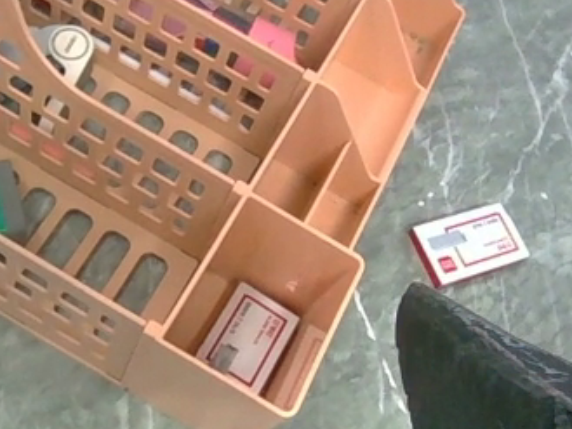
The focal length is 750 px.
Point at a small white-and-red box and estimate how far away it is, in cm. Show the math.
Pixel: (466, 245)
Endpoints: (460, 215), (480, 274)
Apparent span = √((480 - 460)² + (274 - 215)²) = 62 px
Physical span ≈ 3.8 cm
Depth = focal length × physical span / apparent span = 750 × 3.8 / 62 = 46.0 cm
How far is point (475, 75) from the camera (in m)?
0.535
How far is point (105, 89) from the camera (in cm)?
45.0
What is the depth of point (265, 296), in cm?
39.8
